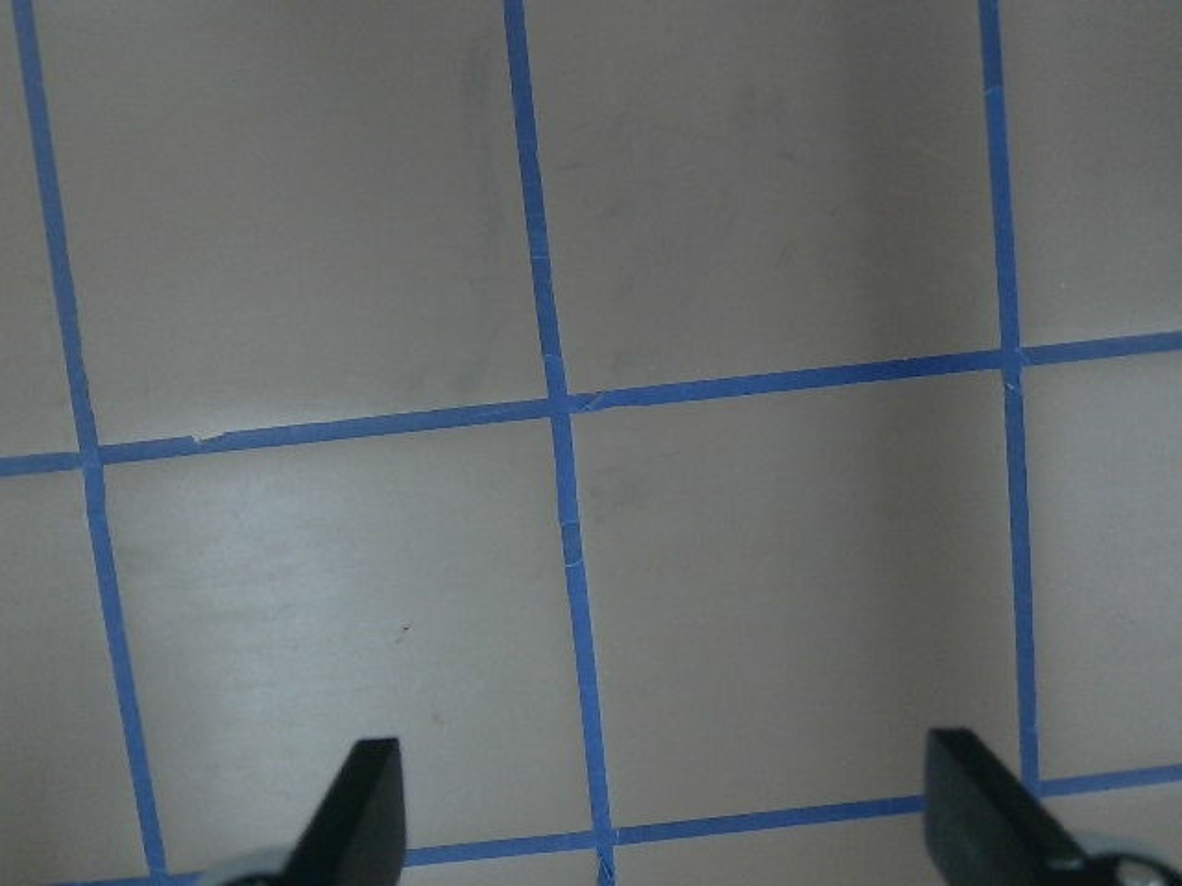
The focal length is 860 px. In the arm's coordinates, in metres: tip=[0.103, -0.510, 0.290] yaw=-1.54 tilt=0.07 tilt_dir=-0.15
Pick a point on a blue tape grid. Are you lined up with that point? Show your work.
Blue tape grid: pixel (554, 405)
Going straight down, the gripper lands at: (612, 531)
Gap right in the picture ≈ -0.029 m
Gap up in the picture ≈ 0.067 m
Picture right, in the arm's axes = (cos(yaw), sin(yaw)) = (cos(-1.54), sin(-1.54)) = (0.031, -1.000)
Picture up, in the arm's axes = (-sin(yaw), cos(yaw)) = (1.000, 0.031)
Move = gap right × picture right + gap up × picture up = -0.029 × (0.031, -1.000) + 0.067 × (1.000, 0.031) = (0.066, 0.031) m
New position = tip + move = (0.103, -0.510) + (0.066, 0.031) = (0.169, -0.479) m
Distance to move = √(0.066² + 0.031²) = 0.073 m
Lined up (within 0.02 m)? 0.073 ≥ 0.02, so no
